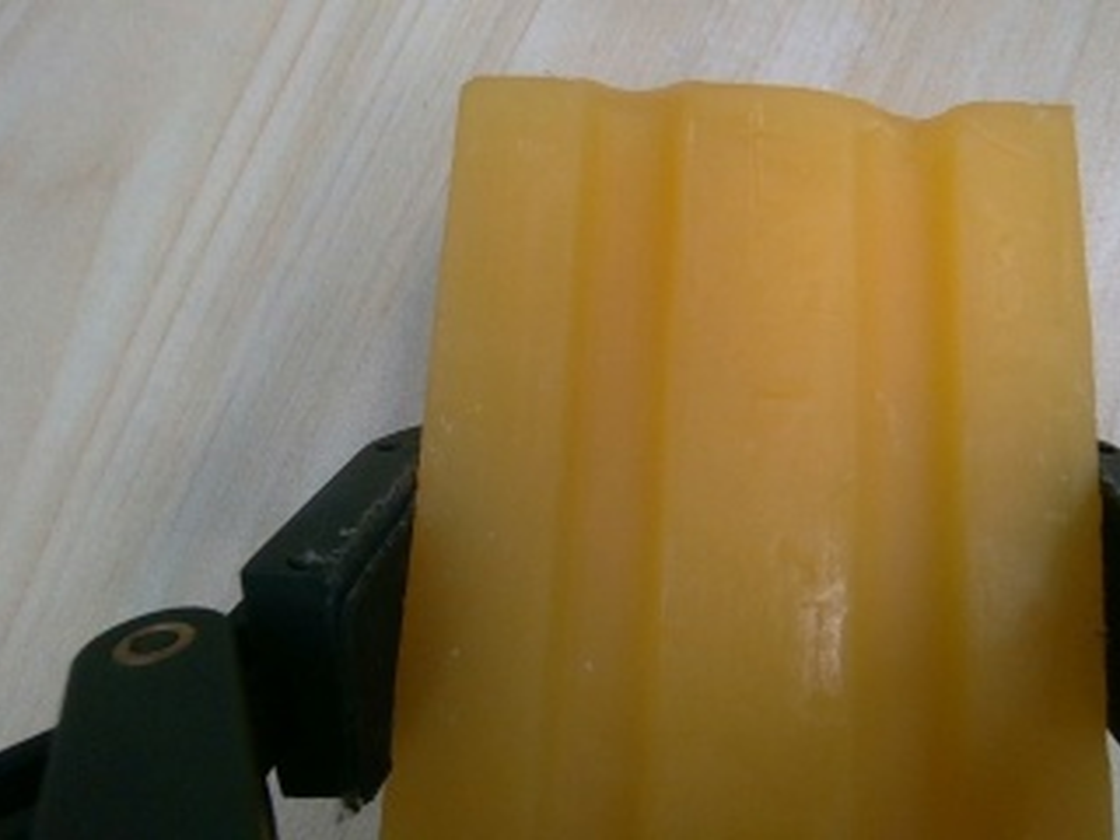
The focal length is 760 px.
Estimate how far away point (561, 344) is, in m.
0.075
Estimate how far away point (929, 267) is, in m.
0.078
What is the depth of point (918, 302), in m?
0.077
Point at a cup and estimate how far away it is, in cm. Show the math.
Pixel: (764, 474)
Edge pixels: (421, 458), (1093, 458)
Apparent size = 1093 - 421 = 672 px
True size ≈ 6.6 cm
Distance = focal length · true size / apparent size = 760 · 6.6 / 672 = 7.5 cm
